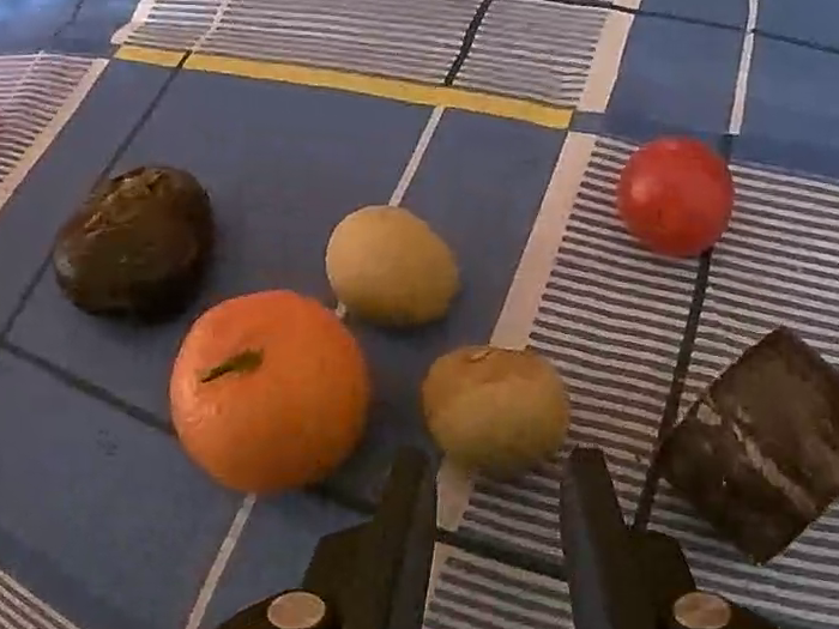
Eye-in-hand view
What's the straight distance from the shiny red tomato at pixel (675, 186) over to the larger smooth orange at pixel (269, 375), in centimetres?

Roughly 8.7 cm in a straight line.

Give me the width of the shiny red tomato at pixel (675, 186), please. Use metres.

0.024 m or so.

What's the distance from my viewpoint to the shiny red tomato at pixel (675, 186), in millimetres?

That's 147 mm.

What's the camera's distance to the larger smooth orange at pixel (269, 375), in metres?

Close to 0.119 m.

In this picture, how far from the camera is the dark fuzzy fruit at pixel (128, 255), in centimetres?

15.4 cm.

